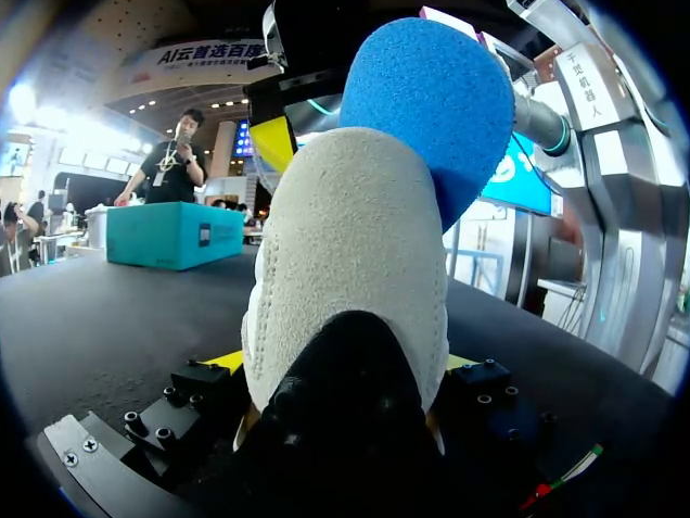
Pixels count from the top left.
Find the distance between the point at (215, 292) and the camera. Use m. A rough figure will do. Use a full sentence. The depth of the point at (215, 292) is 0.29 m.
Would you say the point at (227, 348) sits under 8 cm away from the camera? no
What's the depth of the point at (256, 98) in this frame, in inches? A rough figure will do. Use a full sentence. The point at (256, 98) lies at roughly 4 in from the camera.
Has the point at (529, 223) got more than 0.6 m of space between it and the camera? yes
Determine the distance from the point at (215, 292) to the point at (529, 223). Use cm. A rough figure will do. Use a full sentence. Taking depth into account, the point at (215, 292) and the point at (529, 223) are 212 cm apart.
